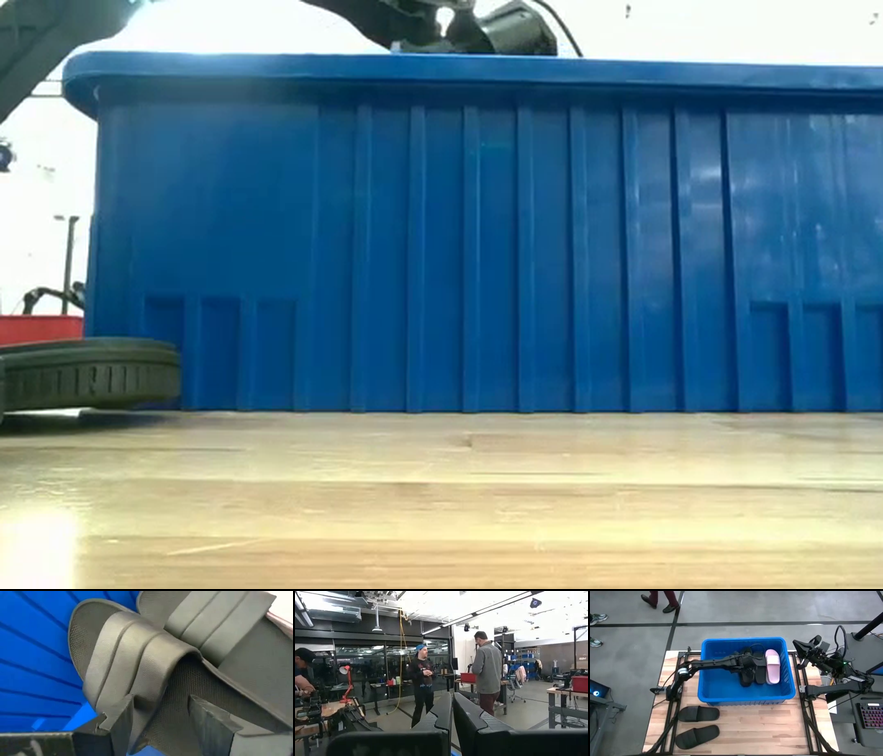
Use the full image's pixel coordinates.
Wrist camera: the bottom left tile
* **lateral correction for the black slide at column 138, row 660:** left
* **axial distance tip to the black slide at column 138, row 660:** 0.7 centimetres
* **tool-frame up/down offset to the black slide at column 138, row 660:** up 2.9 centimetres
